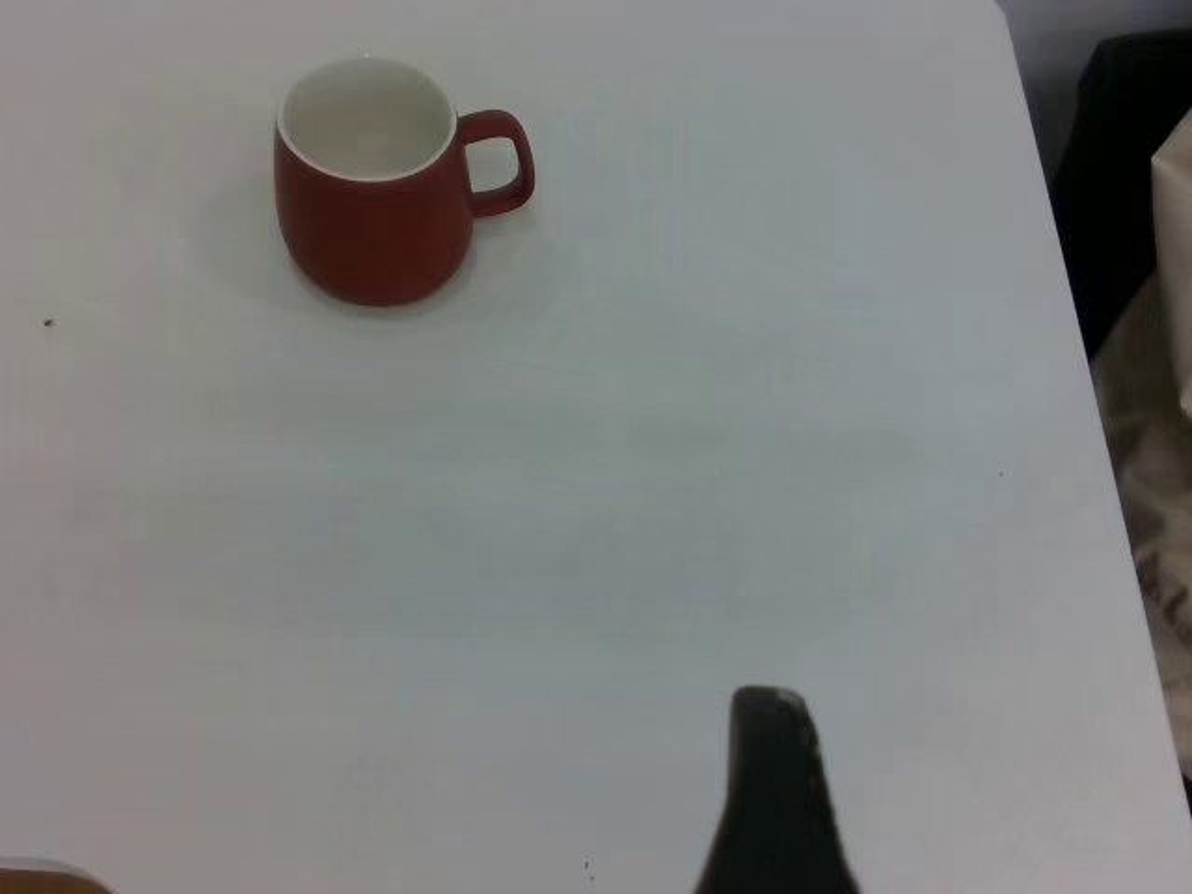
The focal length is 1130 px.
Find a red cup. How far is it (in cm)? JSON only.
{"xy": [379, 203], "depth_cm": 49.6}
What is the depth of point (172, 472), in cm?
50.7
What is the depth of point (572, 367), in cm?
55.5
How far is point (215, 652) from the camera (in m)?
0.471
